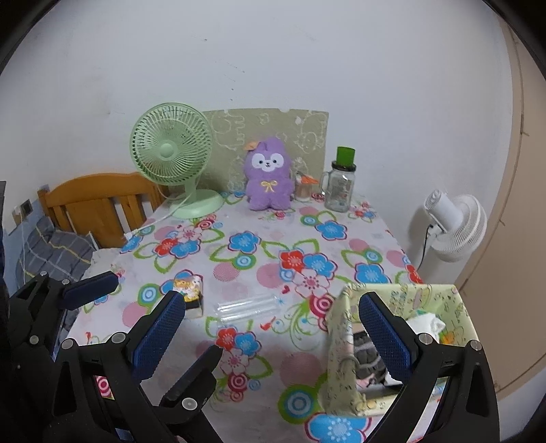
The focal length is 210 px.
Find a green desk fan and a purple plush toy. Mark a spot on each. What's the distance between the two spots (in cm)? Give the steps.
Green desk fan: pixel (171, 139), depth ≈ 41.1 cm
Purple plush toy: pixel (270, 186), depth ≈ 58.2 cm
Gap across the image ≈ 24.3 cm
Depth gap = 58.2 - 41.1 = 17.1 cm
Straight-line distance = √(gap across the image² + depth gap²) = √(24.3² + 17.1²) = 29.7 cm
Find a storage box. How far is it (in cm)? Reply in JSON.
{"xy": [406, 300], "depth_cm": 24.6}
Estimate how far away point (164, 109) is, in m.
0.375
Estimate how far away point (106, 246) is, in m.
0.826
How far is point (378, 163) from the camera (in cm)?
66.3
